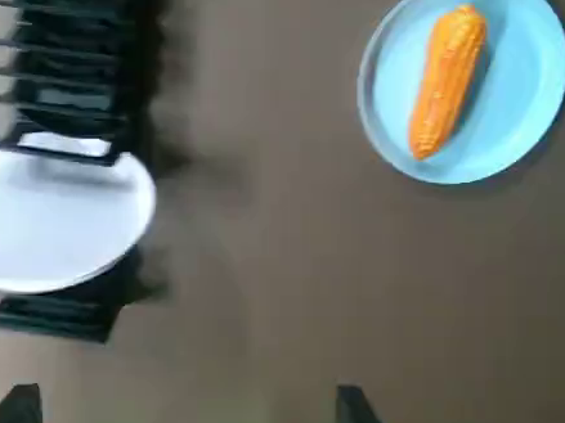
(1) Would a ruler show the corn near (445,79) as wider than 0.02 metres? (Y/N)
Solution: Y
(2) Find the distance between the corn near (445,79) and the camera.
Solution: That's 42.4 centimetres.
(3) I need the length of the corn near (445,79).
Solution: I'd guess 13.3 centimetres.
